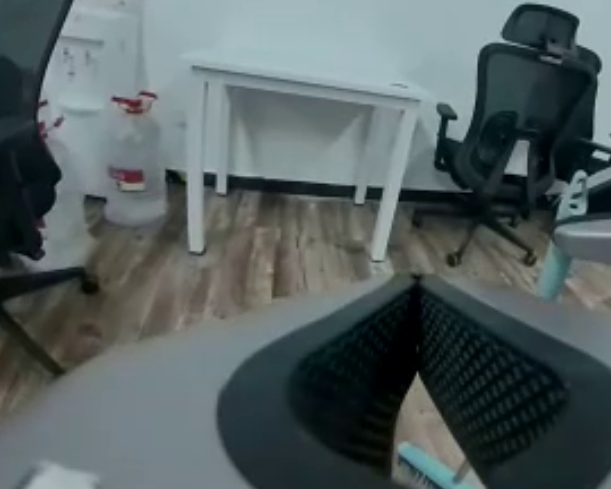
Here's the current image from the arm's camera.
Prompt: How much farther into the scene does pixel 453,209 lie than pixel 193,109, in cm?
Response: 69cm

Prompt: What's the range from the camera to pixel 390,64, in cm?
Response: 142cm

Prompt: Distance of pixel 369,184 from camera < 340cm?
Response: yes

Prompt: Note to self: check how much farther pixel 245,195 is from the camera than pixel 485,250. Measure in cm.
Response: 26cm

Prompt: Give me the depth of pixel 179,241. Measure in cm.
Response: 146cm

